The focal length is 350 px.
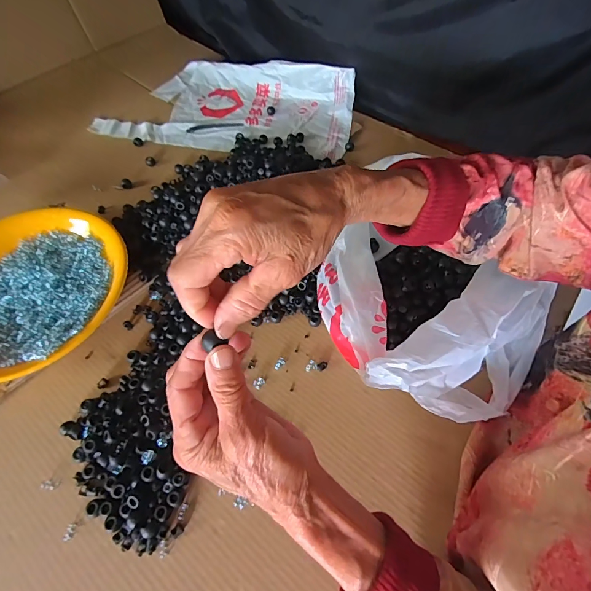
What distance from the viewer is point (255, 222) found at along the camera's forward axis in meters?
0.167

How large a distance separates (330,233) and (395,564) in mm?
215

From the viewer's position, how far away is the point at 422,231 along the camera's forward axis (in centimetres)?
25.4

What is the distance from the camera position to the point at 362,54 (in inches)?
23.52

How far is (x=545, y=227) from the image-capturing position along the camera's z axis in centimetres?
27.5

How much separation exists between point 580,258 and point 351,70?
539mm

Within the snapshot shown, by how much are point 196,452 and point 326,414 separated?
20.5 centimetres

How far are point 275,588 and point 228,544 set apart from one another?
54 mm

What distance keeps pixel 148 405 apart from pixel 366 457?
23.8 cm

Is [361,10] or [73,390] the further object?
[361,10]

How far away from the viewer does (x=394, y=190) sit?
218 millimetres

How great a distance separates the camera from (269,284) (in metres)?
0.187

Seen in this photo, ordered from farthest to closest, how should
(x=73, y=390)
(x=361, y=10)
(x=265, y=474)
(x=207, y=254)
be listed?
(x=361, y=10)
(x=73, y=390)
(x=265, y=474)
(x=207, y=254)

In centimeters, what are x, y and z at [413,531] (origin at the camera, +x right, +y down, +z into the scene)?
(10.9, 21.9, 32.1)

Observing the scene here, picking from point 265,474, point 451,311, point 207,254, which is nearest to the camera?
point 207,254

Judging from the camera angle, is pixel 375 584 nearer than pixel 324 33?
Yes

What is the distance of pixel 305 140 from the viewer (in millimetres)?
616

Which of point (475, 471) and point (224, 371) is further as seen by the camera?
point (475, 471)

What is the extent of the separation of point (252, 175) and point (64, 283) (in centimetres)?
28.7

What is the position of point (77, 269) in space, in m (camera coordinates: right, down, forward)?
(-0.284, -0.034, 0.451)

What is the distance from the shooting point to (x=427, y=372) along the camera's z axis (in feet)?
0.924

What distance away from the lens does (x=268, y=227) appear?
0.558 ft

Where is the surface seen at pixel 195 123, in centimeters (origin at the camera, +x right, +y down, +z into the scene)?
(-18.6, -31.9, 64.1)
